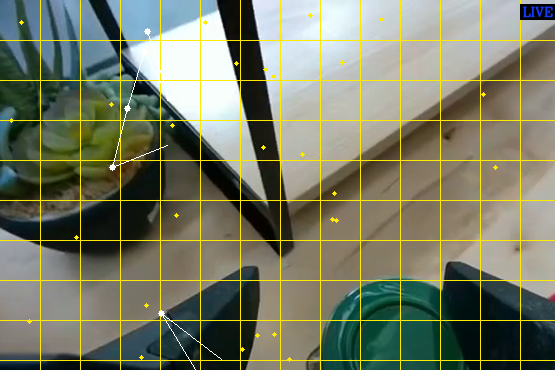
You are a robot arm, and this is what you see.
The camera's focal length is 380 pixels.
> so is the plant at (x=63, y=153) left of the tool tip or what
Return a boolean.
True
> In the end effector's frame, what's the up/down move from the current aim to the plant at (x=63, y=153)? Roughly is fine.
Up: 0.02m.
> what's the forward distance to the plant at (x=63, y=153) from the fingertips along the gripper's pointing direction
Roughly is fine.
~0.08m.
